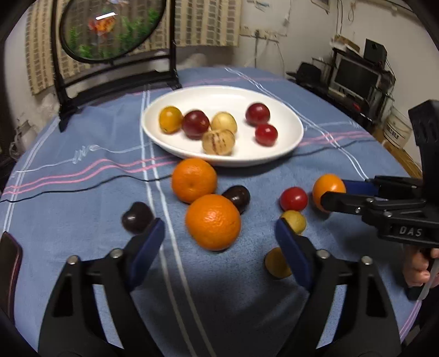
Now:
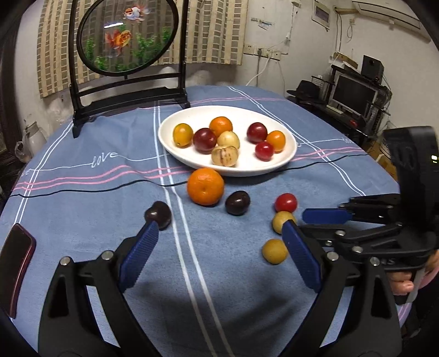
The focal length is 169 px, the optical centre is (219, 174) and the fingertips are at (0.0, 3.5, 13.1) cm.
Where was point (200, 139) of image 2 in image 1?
[190, 123]
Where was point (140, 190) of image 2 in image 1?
[120, 188]
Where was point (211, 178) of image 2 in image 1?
[200, 171]
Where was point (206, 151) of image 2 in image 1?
[197, 136]
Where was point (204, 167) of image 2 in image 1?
[192, 157]
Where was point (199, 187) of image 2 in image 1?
[185, 183]
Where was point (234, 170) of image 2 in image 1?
[229, 160]
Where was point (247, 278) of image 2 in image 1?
[245, 296]
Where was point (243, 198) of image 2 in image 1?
[241, 196]
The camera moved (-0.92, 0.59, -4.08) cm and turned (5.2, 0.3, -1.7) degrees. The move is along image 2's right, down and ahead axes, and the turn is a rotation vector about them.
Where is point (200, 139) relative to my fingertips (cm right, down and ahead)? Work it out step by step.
Same point in image 1: (190, 123)
Lens distortion: small
Without the rotation = (190, 123) rotated by (-5.2, -0.3, 1.7) degrees = (191, 138)
Parallax in x = 191 - 200 = -9 px, too small to triangulate
Depth ~ 25.8 cm
Right of the camera = (x - centre x) * depth / focal length = (200 - 219) * 25.8 / 169 = -2.9 cm
Down from the camera = (y - centre y) * depth / focal length = (139 - 174) * 25.8 / 169 = -5.3 cm
Offset = (right, down, depth) - fingertips = (-2.9, -5.3, 25.8) - (0.0, 3.5, 13.1) = (-2.9, -8.8, 12.7) cm
Would the fingertips close on that exact spot? no
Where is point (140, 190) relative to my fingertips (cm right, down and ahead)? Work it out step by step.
Same point in image 1: (120, 188)
Lens distortion: too large to triangulate
Depth ~ 20.5 cm
Right of the camera ~ -10.5 cm
Down from the camera ~ 2.1 cm
Offset = (right, down, depth) - fingertips = (-10.5, 2.1, 20.5) - (0.0, 3.5, 13.1) = (-10.5, -1.4, 7.4) cm
Would the fingertips close on that exact spot? no
